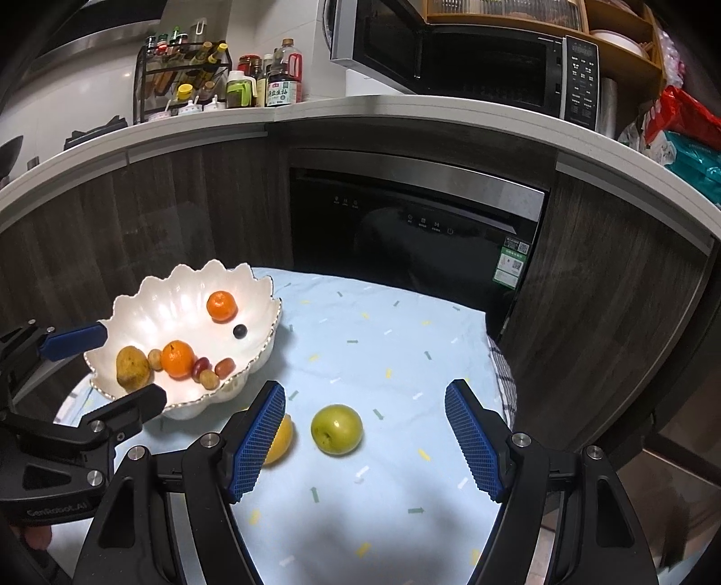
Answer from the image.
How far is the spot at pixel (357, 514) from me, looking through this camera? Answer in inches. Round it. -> 8 in
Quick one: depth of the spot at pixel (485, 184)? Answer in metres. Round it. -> 0.37 m
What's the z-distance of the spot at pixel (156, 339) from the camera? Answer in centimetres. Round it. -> 33 cm
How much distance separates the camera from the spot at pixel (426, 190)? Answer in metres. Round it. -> 0.45 m
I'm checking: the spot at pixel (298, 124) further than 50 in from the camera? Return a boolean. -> false
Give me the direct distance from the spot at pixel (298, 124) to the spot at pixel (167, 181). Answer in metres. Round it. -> 0.33 m
